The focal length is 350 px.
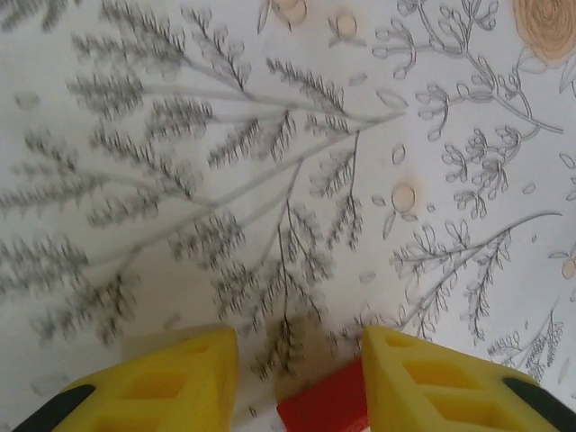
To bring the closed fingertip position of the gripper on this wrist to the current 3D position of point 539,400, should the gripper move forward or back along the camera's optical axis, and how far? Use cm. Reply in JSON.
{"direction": "back", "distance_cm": 3.6}

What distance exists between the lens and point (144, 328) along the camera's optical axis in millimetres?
87

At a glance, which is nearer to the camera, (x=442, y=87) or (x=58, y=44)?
(x=58, y=44)

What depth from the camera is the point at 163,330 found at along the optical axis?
89 mm

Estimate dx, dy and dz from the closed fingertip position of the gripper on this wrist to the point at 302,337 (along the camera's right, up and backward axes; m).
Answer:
(0.002, -0.001, -0.009)

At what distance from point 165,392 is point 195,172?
5.1cm

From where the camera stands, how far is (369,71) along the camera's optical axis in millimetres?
105

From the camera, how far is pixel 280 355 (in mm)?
101

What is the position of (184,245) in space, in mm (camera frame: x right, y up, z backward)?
(-27, -7, -89)

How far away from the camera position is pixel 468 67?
11.9 cm

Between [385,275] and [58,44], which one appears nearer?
[58,44]

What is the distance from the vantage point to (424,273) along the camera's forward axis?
0.385 feet

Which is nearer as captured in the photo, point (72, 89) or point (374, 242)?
point (72, 89)

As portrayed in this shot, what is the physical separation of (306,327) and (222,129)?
0.06m

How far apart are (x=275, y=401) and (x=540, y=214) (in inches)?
4.77

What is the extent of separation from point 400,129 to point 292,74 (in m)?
0.04

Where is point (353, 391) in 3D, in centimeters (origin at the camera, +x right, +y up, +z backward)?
(1.8, -5.0, -10.0)

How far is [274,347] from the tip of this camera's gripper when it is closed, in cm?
1.0

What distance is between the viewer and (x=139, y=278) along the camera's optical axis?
8.6cm

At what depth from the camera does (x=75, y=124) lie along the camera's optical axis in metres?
0.08

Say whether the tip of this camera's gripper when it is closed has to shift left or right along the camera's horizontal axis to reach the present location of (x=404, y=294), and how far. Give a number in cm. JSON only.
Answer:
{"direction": "right", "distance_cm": 3.5}

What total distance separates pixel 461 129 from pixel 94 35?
112 mm

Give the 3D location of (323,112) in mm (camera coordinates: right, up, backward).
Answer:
(9, 30, -101)

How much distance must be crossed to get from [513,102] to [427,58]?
0.135 ft

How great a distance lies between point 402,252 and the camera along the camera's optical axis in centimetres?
11.4
